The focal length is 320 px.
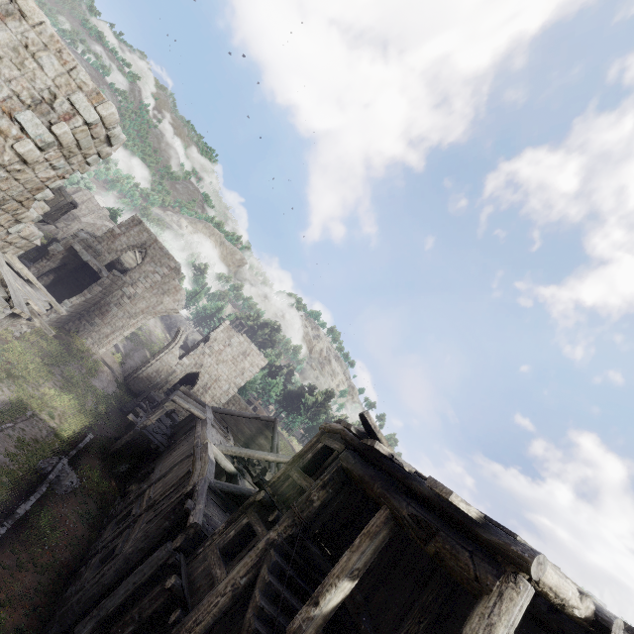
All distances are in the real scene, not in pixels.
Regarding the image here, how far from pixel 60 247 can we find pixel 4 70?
18700 mm

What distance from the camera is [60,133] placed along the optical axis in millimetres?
7441

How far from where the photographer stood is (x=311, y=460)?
9.38m

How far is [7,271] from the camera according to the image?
9.23m

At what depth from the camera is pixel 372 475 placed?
693 cm

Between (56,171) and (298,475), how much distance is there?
10.8m

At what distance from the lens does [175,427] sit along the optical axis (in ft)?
78.6

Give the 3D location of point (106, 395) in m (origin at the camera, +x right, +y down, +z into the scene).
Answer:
(-15.97, 5.97, 24.05)

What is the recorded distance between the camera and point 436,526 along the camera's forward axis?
5.16m

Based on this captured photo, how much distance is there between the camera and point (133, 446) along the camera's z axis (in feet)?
72.8

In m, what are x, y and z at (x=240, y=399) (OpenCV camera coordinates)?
(-8.21, 8.85, 33.91)

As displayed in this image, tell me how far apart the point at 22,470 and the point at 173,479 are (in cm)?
599

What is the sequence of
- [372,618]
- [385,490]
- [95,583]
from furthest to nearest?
1. [95,583]
2. [372,618]
3. [385,490]

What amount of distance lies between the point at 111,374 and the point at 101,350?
2.63 meters

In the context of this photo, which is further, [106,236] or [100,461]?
[106,236]

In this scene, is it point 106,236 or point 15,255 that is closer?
point 15,255

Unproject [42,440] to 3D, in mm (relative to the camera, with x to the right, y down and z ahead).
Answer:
(-13252, 5945, 15281)

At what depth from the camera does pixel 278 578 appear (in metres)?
7.31

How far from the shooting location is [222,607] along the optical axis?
6.71m

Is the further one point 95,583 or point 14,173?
point 95,583

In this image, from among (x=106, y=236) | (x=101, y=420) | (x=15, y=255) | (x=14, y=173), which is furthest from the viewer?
(x=106, y=236)

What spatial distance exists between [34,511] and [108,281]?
16.4 m

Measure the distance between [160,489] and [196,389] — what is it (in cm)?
1804
